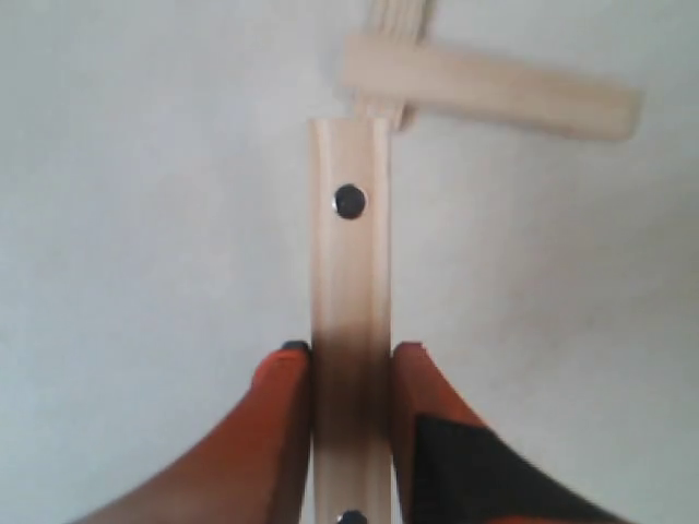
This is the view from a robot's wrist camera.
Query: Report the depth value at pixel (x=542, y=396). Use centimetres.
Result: Around 19.5cm.
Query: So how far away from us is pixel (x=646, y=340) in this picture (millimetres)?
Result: 198mm.
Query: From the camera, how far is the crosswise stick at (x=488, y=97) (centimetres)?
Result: Depth: 18.6cm.
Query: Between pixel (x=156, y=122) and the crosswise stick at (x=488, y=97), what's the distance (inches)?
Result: Looks like 4.5in.
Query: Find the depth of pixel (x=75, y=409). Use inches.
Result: 7.2in from the camera.
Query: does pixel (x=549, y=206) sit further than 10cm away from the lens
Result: Yes.
